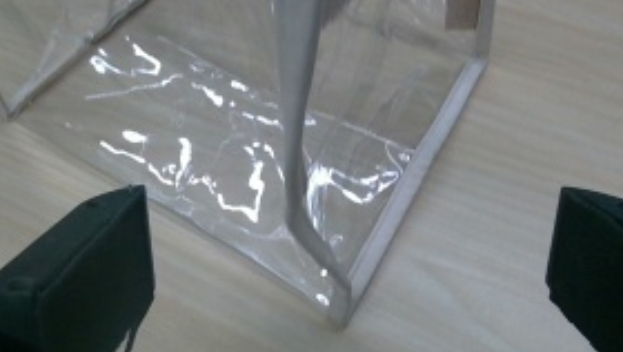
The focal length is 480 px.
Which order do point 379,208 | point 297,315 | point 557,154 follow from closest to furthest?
point 297,315 → point 379,208 → point 557,154

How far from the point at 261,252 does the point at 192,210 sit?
46 millimetres

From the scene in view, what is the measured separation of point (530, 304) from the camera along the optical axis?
0.228m

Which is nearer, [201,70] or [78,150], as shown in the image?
[78,150]

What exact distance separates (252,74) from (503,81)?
162 millimetres

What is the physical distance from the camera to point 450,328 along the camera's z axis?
0.222 meters

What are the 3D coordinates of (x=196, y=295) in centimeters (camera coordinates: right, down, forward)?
(-5.5, 5.8, 23.2)

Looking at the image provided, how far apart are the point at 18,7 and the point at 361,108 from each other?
274 millimetres

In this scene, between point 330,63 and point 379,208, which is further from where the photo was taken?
point 330,63

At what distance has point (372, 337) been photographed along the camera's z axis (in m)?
0.220

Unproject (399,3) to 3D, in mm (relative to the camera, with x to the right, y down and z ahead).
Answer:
(65, -127, 357)

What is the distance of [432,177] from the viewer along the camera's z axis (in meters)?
0.270

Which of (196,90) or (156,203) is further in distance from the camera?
(196,90)

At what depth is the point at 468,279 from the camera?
23.5 cm

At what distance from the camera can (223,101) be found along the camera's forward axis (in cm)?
30.3

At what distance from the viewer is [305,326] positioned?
0.224 m

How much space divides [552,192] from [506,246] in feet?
0.152

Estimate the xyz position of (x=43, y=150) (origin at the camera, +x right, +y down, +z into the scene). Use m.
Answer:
(-0.160, -0.015, 0.285)

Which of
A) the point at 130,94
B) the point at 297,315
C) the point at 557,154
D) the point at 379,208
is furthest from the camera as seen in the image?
the point at 130,94

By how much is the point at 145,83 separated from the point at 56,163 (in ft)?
0.247

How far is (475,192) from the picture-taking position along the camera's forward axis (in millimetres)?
264

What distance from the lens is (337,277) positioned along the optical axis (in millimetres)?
193

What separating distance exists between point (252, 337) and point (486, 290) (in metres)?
0.113
